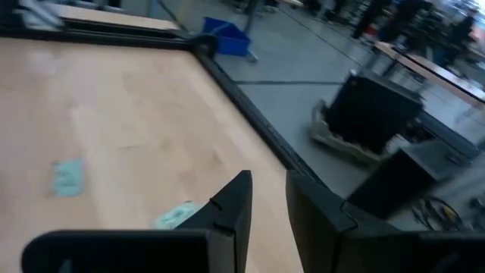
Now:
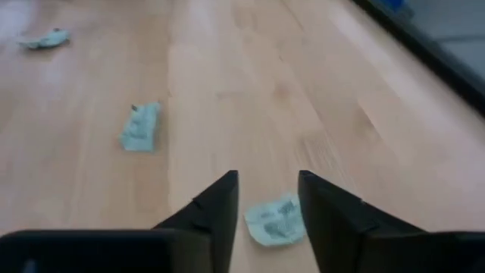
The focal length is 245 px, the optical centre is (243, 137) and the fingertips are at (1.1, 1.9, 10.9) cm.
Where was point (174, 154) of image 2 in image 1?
[99, 193]
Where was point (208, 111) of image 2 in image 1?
[117, 160]
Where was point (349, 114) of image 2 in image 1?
[208, 156]
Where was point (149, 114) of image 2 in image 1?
[73, 168]
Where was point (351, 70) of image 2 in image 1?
[207, 126]
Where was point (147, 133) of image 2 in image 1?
[76, 182]
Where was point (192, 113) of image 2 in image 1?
[105, 163]
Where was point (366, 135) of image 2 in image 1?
[218, 169]
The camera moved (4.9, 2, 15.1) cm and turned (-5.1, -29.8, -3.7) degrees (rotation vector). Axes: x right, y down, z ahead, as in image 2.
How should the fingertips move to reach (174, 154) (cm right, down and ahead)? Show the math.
In image 1: (99, 193)
Lens distortion: small
Without the rotation = (99, 193) rotated by (5.1, 29.8, 3.7) degrees = (239, 160)
Shift in x = 239 − 174 = 65 px
Pixels from centre = 239 − 243 = -4 px
Depth = (focal length × move right − pixels from centre × move ahead) / shift = (245 × 4.9 − (-4) × 15.1) / 65 = (1200.5 − (-60.4)) / 65 = 1260.9 / 65 = 19.4 cm
Right of the camera = (x − centre x) × depth / focal length = (174 − 243) × 19.4 / 245 = -5.5 cm
Down from the camera = (y − centre y) × depth / focal length = (154 − 137) × 19.4 / 245 = 1.3 cm
From the fingertips = (right, down, depth) − fingertips = (-5.5, 1.3, 19.4) − (1.1, 1.9, 10.9) = (-6.6, -0.6, 8.5) cm
Is that point where the fingertips would close? no
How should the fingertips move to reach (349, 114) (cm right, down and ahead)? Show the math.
In image 1: (208, 156)
Lens distortion: small
Without the rotation = (208, 156) rotated by (5.1, 29.8, 3.7) degrees = (340, 136)
Shift in y = 136 − 114 = 22 px
Pixels from centre = 136 − 137 = -1 px
Depth = (focal length × move down − pixels from centre × move ahead) / shift = (245 × 2 − (-1) × 15.1) / 22 = (490 − (-15.1)) / 22 = 505.1 / 22 = 23.0 cm
Right of the camera = (x − centre x) × depth / focal length = (349 − 243) × 23.0 / 245 = 10.0 cm
Down from the camera = (y − centre y) × depth / focal length = (114 − 137) × 23.0 / 245 = -2.2 cm
From the fingertips = (right, down, depth) − fingertips = (10.0, -2.2, 23.0) − (1.1, 1.9, 10.9) = (8.9, -4.1, 12.1) cm
Is that point where the fingertips would close? no
